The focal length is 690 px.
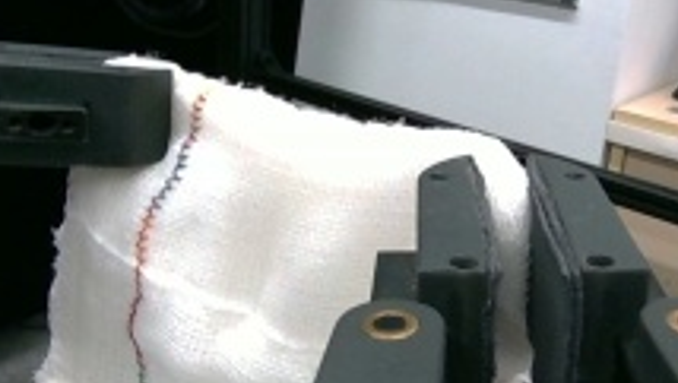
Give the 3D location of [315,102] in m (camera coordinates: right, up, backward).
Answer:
(-0.042, 0.176, -1.377)

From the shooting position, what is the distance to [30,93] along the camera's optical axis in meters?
0.165

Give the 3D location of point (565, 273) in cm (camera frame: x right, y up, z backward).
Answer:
(2.6, -0.9, -7.7)

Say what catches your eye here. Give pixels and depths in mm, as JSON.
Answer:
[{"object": "cloth", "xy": [245, 251], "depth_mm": 164}]

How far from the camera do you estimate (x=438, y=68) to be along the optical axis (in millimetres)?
1483

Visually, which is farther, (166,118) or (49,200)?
(49,200)

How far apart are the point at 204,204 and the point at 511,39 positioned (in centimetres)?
126.7

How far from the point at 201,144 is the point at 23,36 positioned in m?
1.301

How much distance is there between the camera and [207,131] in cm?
17.4

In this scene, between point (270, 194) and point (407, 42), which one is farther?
point (407, 42)

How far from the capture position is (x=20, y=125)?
165mm

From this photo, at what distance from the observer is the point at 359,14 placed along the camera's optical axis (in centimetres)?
160.2

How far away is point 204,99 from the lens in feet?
0.581

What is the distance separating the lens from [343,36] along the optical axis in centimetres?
165.4

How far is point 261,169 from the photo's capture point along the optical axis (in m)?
0.164

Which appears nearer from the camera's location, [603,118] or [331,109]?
[603,118]

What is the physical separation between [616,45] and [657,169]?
242mm
